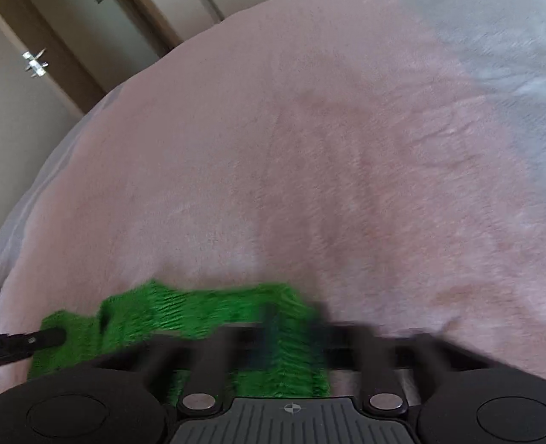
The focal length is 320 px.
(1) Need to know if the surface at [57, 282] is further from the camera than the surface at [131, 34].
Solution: no
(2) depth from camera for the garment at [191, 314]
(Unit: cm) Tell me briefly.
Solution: The garment at [191, 314] sits 17.0 cm from the camera.
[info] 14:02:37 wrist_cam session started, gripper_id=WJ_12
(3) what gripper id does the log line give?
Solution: the log line gives the gripper id as WJ_12.
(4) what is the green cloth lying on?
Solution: the green cloth is lying on a pink blanket.
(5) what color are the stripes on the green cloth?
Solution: the green cloth doesn't have stripes, it's plain green.
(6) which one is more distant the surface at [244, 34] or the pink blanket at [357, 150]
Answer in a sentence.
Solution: Comparing the pink blanket at [357, 150] and the surface at [244, 34], the more distant object is the surface at [244, 34].
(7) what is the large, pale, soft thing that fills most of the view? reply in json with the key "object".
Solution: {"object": "blanket"}
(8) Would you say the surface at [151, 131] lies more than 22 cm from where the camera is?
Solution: yes
